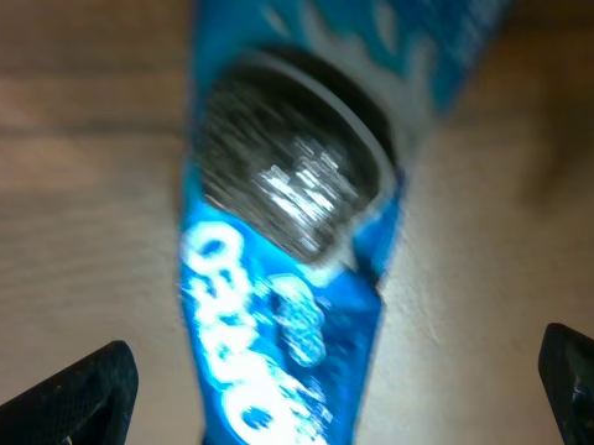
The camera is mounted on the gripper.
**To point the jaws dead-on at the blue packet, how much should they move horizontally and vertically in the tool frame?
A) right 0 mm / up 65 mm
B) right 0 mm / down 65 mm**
A

